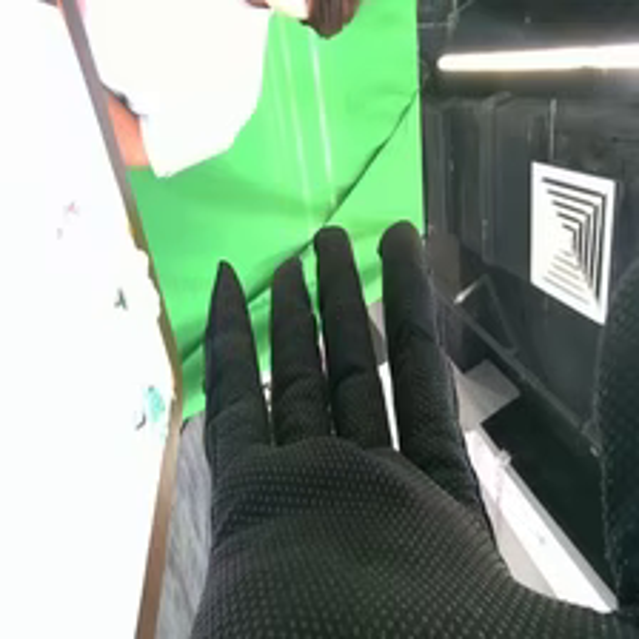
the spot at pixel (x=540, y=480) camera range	8.9 ft.
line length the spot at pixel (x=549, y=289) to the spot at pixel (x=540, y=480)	3.8 ft.
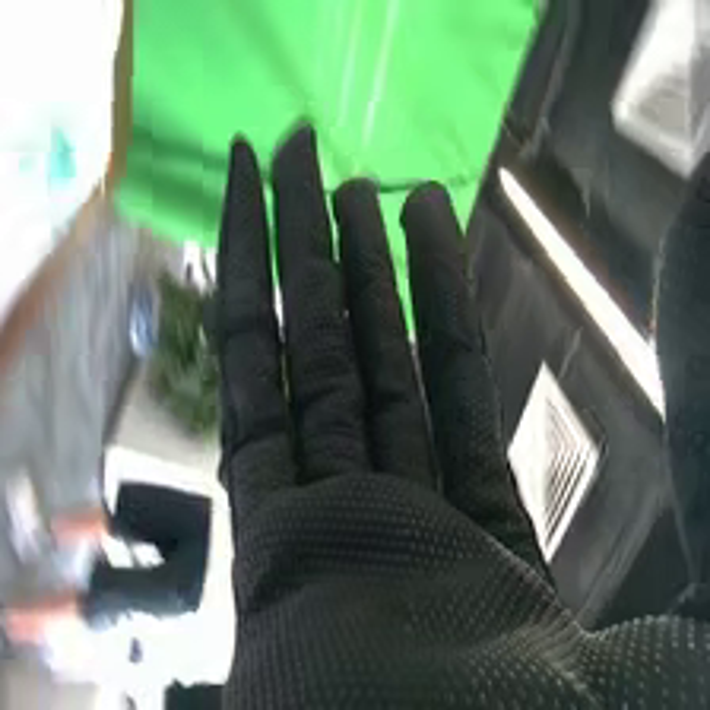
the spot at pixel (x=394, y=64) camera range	3.8 ft.
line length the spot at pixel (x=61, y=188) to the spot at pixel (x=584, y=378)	7.3 ft.
